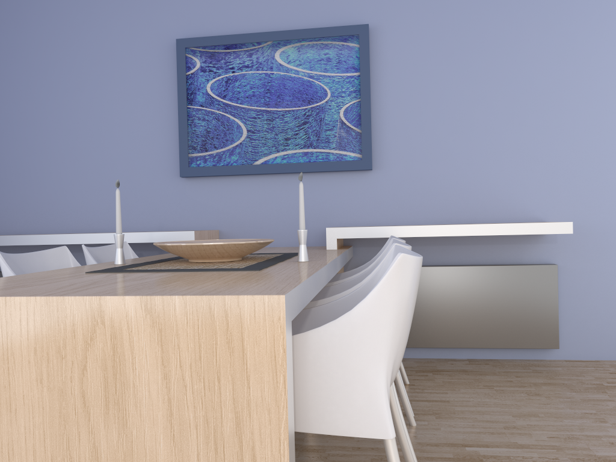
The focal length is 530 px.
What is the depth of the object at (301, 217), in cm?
207.6
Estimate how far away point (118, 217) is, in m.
2.163
